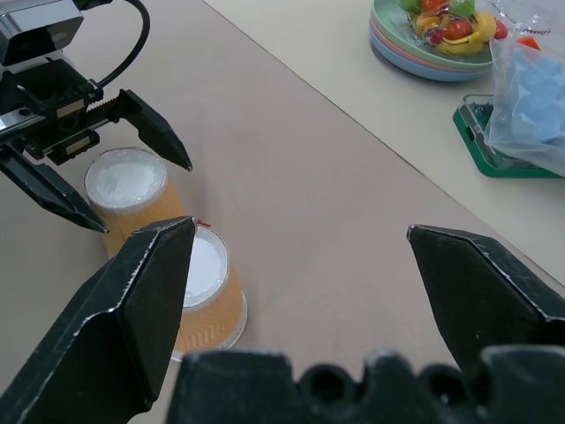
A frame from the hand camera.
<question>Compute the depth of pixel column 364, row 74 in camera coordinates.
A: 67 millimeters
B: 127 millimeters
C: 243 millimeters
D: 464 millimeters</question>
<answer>D</answer>
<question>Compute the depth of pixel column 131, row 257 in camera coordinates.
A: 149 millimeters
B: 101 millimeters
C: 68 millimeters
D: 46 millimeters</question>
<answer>C</answer>
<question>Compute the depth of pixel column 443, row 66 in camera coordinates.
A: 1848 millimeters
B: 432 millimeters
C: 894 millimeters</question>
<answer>B</answer>
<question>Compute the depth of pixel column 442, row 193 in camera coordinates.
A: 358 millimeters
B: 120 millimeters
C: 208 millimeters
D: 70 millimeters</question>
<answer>A</answer>
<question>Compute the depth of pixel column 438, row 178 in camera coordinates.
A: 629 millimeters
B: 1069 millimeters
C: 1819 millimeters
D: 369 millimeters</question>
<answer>D</answer>
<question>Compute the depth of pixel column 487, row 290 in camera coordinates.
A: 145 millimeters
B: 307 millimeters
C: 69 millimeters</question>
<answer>C</answer>
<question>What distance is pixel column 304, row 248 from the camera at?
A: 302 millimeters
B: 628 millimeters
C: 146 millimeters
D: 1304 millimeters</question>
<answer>A</answer>
